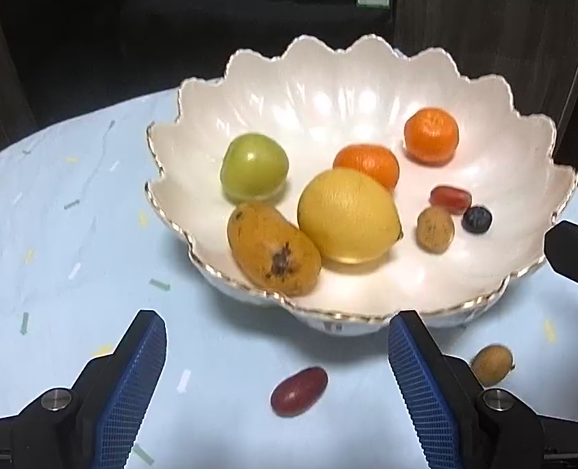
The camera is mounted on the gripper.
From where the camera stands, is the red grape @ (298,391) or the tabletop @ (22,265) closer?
the red grape
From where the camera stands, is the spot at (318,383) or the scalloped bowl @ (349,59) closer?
the spot at (318,383)
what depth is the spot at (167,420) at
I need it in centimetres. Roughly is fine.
about 20 centimetres
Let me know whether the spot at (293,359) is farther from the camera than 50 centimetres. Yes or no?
no
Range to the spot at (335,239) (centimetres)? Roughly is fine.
about 23 centimetres
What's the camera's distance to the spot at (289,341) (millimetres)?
about 237 millimetres
